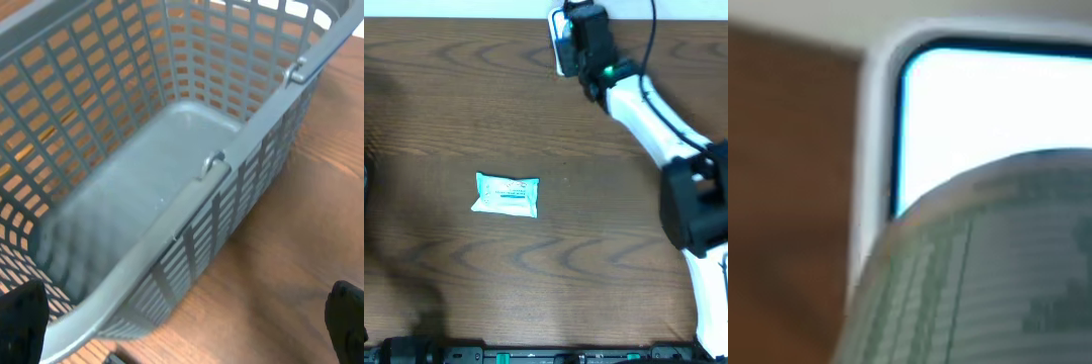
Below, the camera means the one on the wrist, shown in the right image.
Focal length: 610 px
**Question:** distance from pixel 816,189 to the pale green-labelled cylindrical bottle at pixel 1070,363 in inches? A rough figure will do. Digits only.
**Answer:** 8

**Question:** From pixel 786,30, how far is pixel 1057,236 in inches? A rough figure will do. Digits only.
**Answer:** 10

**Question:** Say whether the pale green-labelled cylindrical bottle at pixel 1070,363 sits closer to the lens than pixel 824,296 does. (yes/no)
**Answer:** Yes

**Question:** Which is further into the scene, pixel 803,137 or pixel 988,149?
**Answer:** pixel 803,137

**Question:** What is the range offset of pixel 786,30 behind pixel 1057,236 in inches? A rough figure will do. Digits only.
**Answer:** 9

